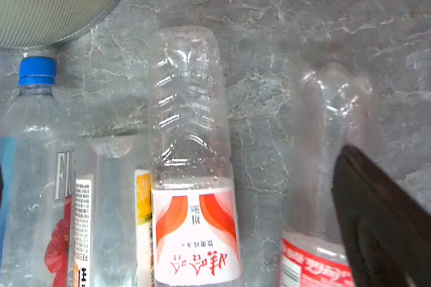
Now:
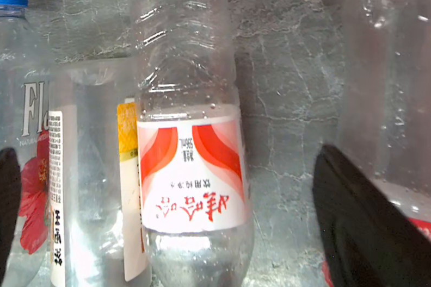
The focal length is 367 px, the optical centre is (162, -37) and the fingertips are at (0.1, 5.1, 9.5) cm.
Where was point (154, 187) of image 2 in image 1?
[167, 246]
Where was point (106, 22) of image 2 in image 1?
[120, 100]
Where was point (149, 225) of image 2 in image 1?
[162, 280]
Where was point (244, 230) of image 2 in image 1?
[238, 284]
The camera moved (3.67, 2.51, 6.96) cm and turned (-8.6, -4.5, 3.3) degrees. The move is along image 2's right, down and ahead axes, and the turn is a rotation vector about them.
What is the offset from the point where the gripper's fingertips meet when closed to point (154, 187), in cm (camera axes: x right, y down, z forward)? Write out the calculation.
In image 1: (167, 246)
Lens distortion: small
With the camera's turn undone = (167, 246) rotated by (8.6, 4.5, -3.3) degrees = (207, 167)
Parallax in x = 207 - 154 = 53 px
Pixels from centre = 207 - 162 = 45 px
Depth = (focal length * move right - pixels from centre * move ahead) / parallax = (367 * 3.67 - 45 * 6.96) / 53 = (1346.89 - 313.2) / 53 = 1033.69 / 53 = 19.5 cm
Right of the camera: about -0.4 cm
Down from the camera: about 11.1 cm
Offset = (right, down, depth) - fingertips = (-0.4, 11.1, 19.5) - (0.1, 5.1, 9.5) = (-0.5, 6.0, 10.0) cm
Between the fingers? no
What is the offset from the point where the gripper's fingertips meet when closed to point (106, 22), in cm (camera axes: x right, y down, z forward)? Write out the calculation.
In image 1: (120, 100)
Lens distortion: small
With the camera's turn undone = (120, 100) rotated by (8.6, 4.5, -3.3) degrees = (156, 41)
Parallax in x = 156 - 106 = 50 px
Pixels from centre = 156 - 162 = -6 px
Depth = (focal length * move right - pixels from centre * move ahead) / parallax = (367 * 3.67 - (-6) * 6.96) / 50 = (1346.89 - (-41.76)) / 50 = 1388.65 / 50 = 27.8 cm
Right of the camera: about -4.2 cm
Down from the camera: about 4.1 cm
Offset = (right, down, depth) - fingertips = (-4.2, 4.1, 27.8) - (0.1, 5.1, 9.5) = (-4.3, -1.0, 18.3) cm
Between the fingers? no
